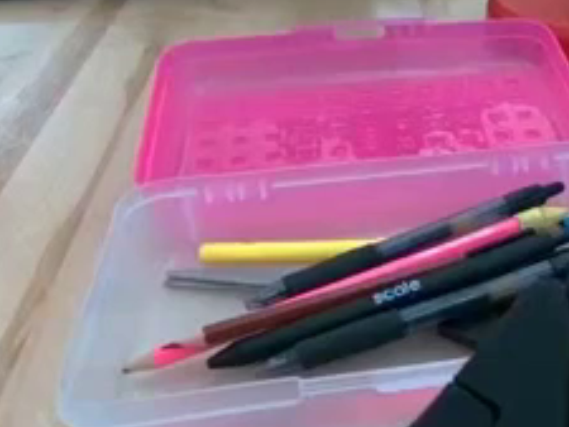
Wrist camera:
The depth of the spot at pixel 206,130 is 453 mm.
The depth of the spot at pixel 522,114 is 434 mm.
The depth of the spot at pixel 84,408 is 277 mm.
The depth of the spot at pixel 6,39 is 632 mm.
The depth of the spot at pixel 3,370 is 332 mm.
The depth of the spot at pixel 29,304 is 364 mm.
